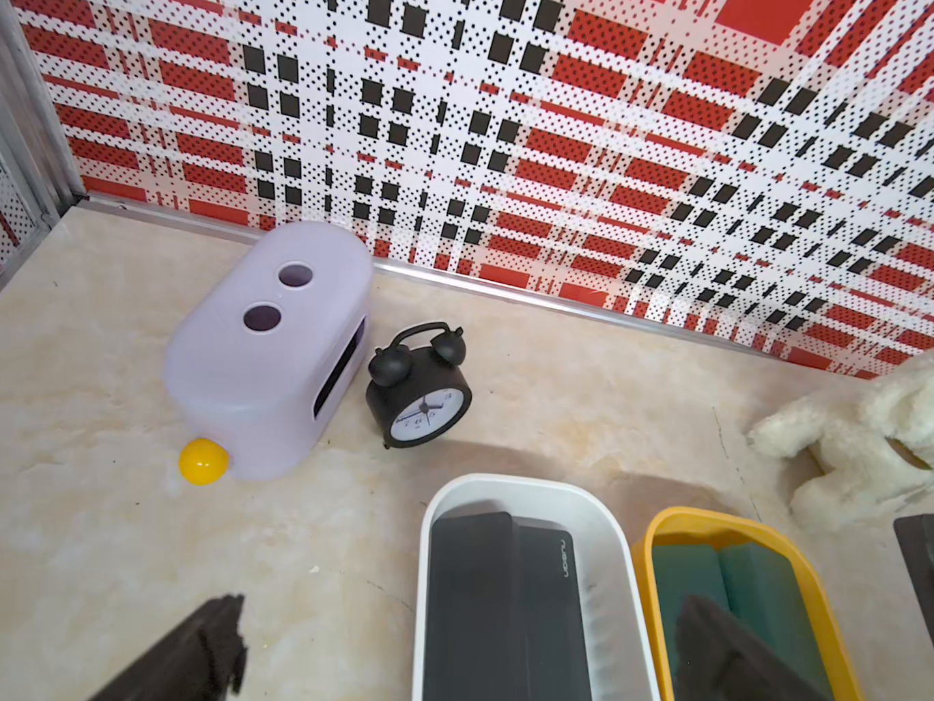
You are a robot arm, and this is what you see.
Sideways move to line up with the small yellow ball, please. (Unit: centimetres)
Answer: left 17 cm
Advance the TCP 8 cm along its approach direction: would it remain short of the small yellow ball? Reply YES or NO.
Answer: YES
